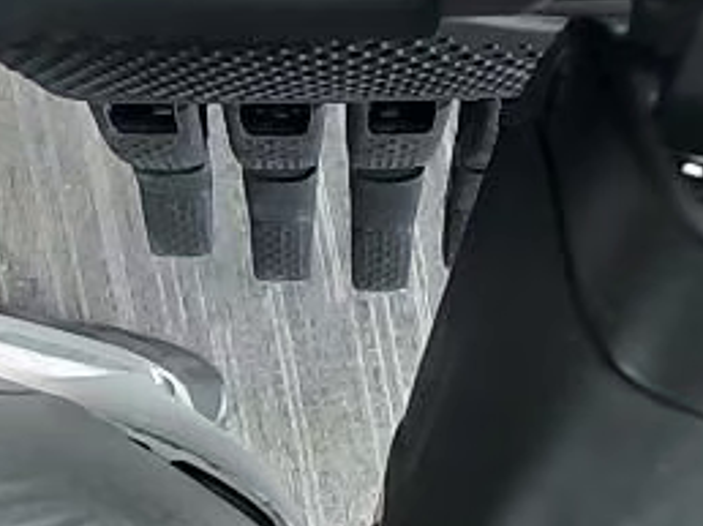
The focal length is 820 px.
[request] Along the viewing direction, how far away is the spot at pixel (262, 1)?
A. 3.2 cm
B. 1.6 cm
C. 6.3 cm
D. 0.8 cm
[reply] C
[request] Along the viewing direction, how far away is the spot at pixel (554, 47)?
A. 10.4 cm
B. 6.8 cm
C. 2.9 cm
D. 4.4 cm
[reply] B
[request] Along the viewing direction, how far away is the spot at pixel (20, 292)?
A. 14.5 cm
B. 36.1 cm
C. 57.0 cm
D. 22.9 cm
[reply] C
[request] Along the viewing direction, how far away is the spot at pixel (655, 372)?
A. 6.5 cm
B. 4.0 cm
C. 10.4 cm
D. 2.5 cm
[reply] A
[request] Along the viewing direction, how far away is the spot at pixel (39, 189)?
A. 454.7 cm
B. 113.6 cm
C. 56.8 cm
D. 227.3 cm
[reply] C
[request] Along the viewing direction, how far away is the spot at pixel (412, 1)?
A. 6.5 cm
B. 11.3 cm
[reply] A
